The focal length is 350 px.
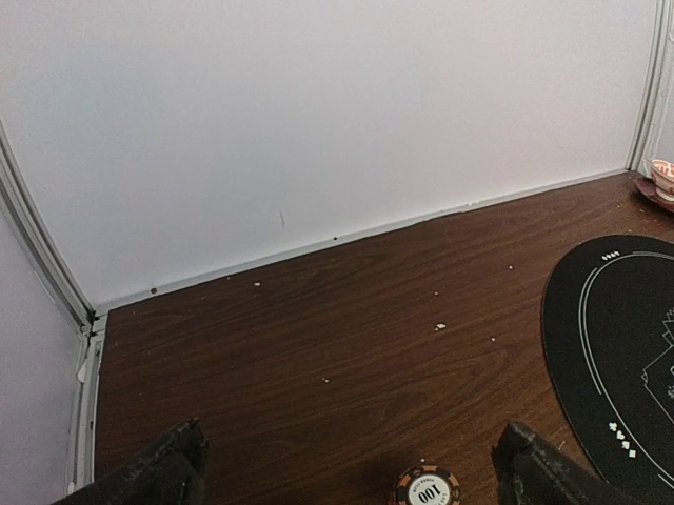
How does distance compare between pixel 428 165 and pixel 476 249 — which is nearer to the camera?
pixel 476 249

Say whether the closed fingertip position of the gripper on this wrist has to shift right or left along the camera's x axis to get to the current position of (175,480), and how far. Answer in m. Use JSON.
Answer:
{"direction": "left", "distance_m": 0.046}

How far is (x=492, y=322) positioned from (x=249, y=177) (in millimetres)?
317

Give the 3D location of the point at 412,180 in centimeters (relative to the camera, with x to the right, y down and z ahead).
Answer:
(9.2, -11.6, 48.3)

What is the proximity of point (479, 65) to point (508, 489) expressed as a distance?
0.491m

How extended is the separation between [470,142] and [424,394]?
0.367 metres

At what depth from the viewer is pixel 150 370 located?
31.3 centimetres

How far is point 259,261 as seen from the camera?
44.8cm

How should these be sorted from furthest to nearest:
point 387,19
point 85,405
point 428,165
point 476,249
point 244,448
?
1. point 428,165
2. point 476,249
3. point 387,19
4. point 85,405
5. point 244,448

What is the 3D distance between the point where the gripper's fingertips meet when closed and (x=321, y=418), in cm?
19.8

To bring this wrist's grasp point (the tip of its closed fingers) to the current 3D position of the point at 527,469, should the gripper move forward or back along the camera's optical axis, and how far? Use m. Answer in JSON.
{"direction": "back", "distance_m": 0.021}

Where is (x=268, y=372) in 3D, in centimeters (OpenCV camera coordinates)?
(-7.3, 10.1, 31.2)

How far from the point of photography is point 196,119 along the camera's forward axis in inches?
13.27

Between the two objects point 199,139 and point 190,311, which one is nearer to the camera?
point 199,139

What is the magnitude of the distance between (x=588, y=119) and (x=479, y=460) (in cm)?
64.7

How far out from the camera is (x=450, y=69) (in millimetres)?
402

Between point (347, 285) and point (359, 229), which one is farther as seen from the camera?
point (359, 229)

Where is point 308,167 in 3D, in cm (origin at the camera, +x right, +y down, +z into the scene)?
(-4.7, -11.6, 41.9)

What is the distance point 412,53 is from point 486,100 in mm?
142

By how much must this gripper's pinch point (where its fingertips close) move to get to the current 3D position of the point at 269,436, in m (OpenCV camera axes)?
(-0.064, 0.088, 0.169)

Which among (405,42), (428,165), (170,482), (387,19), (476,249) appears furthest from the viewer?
(428,165)

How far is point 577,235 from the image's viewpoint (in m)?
0.455

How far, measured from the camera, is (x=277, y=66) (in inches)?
13.20

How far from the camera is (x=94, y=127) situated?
29.4 centimetres

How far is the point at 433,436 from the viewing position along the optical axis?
25.4 centimetres

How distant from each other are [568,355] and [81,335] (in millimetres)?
584

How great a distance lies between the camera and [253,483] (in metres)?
0.229
